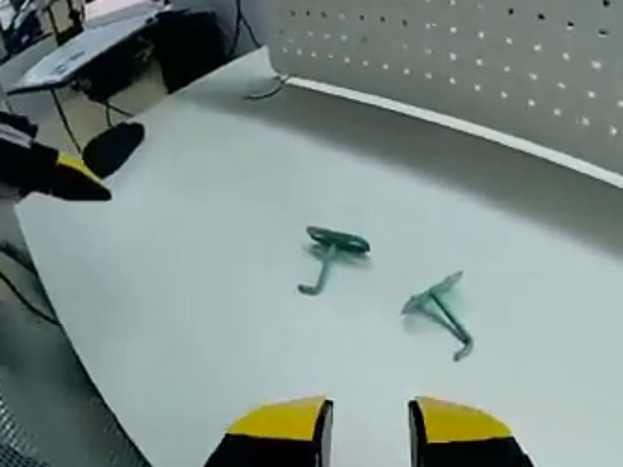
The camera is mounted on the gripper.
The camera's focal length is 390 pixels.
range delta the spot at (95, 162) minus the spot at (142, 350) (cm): 17.4
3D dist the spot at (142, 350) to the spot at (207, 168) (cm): 20.2
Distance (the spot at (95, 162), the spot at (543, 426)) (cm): 48.9
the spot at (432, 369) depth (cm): 19.7
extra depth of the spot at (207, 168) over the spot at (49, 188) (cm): 16.2
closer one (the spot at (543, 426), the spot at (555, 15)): spot at (543, 426)
